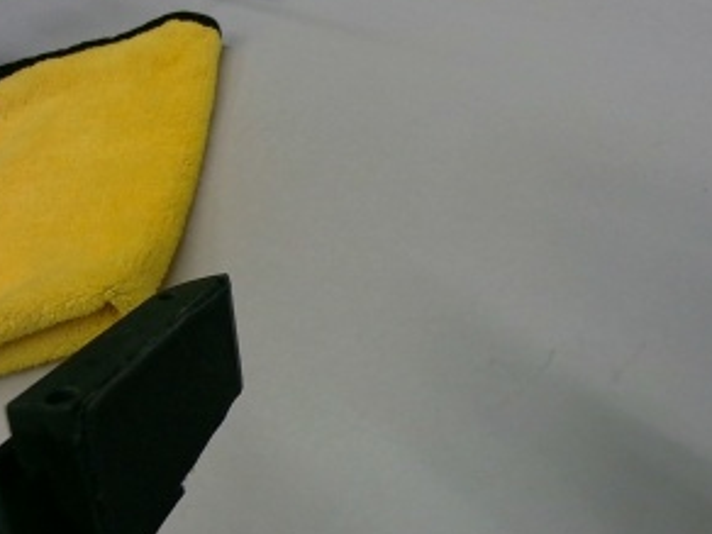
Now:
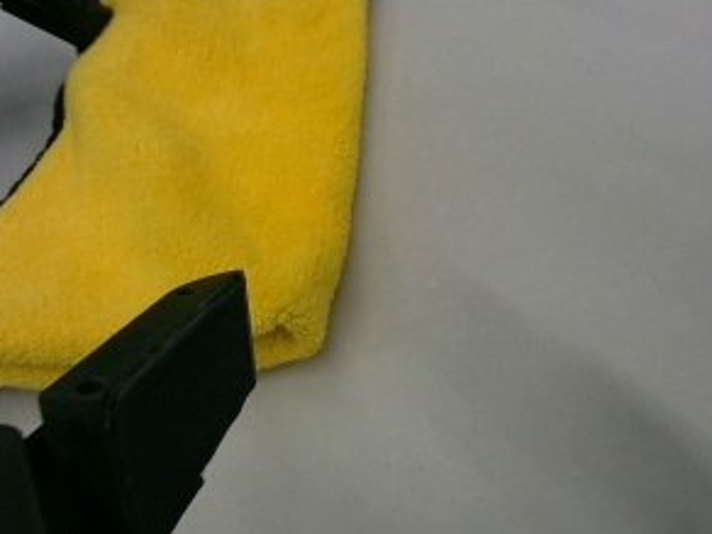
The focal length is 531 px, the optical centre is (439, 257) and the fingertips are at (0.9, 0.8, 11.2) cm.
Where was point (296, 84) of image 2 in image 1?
[152, 113]
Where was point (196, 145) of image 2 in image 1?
[61, 169]
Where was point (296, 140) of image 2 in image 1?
[148, 158]
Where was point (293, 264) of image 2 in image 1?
[125, 253]
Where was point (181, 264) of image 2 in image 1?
[30, 257]
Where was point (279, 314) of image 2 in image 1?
[105, 291]
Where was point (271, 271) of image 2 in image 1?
[103, 257]
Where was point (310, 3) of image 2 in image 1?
[169, 47]
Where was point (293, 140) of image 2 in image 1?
[146, 160]
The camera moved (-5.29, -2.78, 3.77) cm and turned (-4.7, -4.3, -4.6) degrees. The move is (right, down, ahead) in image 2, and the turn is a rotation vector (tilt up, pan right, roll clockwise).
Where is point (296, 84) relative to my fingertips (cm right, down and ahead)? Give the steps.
In image 1: (152, 113)
Lens distortion: small
Corrected for the turn = (152, 113) rotated by (4.7, 4.3, 4.6) degrees = (208, 50)
Parallax in x = 208 - 296 = -88 px
Pixels from centre = 208 - 439 = -231 px
Depth = (focal length × move right - pixels from centre × move ahead) / parallax = (531 × (-5.29) - (-231) × 3.77) / (-88) = (-2808.99 - (-870.87)) / (-88) = -1938.12 / (-88) = 22.0 cm
Right of the camera = (x - centre x) × depth / focal length = (296 - 439) × 22.0 / 531 = -5.9 cm
Down from the camera = (y - centre y) × depth / focal length = (84 - 257) × 22.0 / 531 = -7.2 cm
From the fingertips = (right, down, depth) - fingertips = (-5.9, -7.2, 22.0) - (0.9, 0.8, 11.2) = (-6.8, -8.0, 10.8) cm
Between the fingers? no
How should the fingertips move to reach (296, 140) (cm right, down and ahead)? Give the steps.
In image 1: (148, 158)
Lens distortion: small
Corrected for the turn = (148, 158) rotated by (4.7, 4.3, 4.6) degrees = (203, 95)
Parallax in x = 203 - 296 = -93 px
Pixels from centre = 203 - 439 = -236 px
Depth = (focal length × move right - pixels from centre × move ahead) / parallax = (531 × (-5.29) - (-236) × 3.77) / (-93) = (-2808.99 - (-889.72)) / (-93) = -1919.27 / (-93) = 20.6 cm
Right of the camera = (x - centre x) × depth / focal length = (296 - 439) × 20.6 / 531 = -5.5 cm
Down from the camera = (y - centre y) × depth / focal length = (140 - 257) × 20.6 / 531 = -4.5 cm
From the fingertips = (right, down, depth) - fingertips = (-5.5, -4.5, 20.6) - (0.9, 0.8, 11.2) = (-6.4, -5.3, 9.4) cm
Between the fingers? no
